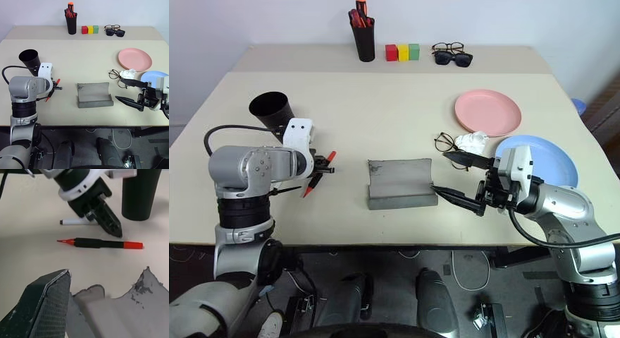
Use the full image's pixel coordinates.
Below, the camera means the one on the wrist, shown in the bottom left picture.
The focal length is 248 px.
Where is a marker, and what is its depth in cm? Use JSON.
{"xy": [101, 243], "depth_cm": 40.5}
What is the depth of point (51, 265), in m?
0.353
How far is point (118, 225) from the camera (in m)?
0.410
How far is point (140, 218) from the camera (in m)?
0.497
